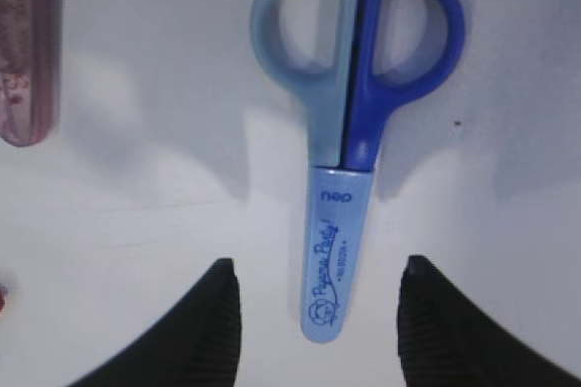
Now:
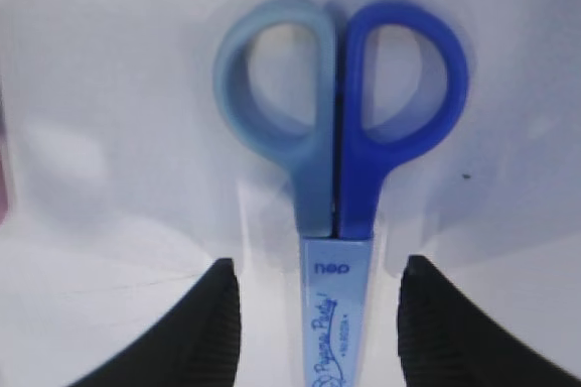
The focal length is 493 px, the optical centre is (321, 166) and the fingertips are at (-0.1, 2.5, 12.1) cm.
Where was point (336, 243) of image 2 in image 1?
[342, 173]
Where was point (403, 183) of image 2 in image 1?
[405, 126]
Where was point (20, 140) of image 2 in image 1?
[70, 77]
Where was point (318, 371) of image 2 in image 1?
[316, 294]
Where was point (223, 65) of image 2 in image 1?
[259, 7]
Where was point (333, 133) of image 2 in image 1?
[348, 74]
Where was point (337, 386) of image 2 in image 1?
[331, 310]
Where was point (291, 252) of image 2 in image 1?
[301, 179]
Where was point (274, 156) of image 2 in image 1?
[295, 90]
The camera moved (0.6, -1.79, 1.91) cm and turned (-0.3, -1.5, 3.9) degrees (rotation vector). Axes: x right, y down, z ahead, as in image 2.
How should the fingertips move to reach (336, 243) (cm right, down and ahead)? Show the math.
Match in image 1: (342, 173)
Lens distortion: small
Corrected for the turn = (342, 173) rotated by (0.3, 1.5, -3.9) degrees = (355, 169)
Parallax in y = 169 − 243 = -74 px
Pixels from centre = 169 − 166 = 3 px
Depth = (focal length × move down − pixels from centre × move ahead) / parallax = (493 × (-1.79) − 3 × 1.91) / (-74) = (-882.47 − 5.73) / (-74) = -888.2 / (-74) = 12.0 cm
Right of the camera = (x − centre x) × depth / focal length = (336 − 321) × 12.0 / 493 = 0.4 cm
Down from the camera = (y − centre y) × depth / focal length = (243 − 166) × 12.0 / 493 = 1.9 cm
Offset = (right, down, depth) − fingertips = (0.4, 1.9, 12.0) − (-0.1, 2.5, 12.1) = (0.5, -0.6, -0.1) cm
Between the fingers? yes
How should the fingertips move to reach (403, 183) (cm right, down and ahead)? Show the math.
Match in image 1: (405, 126)
Lens distortion: small
Corrected for the turn = (405, 126) rotated by (0.3, 1.5, -3.9) degrees = (415, 117)
Parallax in y = 117 − 183 = -66 px
Pixels from centre = 117 − 166 = -49 px
Depth = (focal length × move down − pixels from centre × move ahead) / parallax = (493 × (-1.79) − (-49) × 1.91) / (-66) = (-882.47 − (-93.59)) / (-66) = -788.88 / (-66) = 12.0 cm
Right of the camera = (x − centre x) × depth / focal length = (403 − 321) × 12.0 / 493 = 2.0 cm
Down from the camera = (y − centre y) × depth / focal length = (183 − 166) × 12.0 / 493 = 0.4 cm
Offset = (right, down, depth) − fingertips = (2.0, 0.4, 12.0) − (-0.1, 2.5, 12.1) = (2.1, -2.1, -0.1) cm
Between the fingers? no
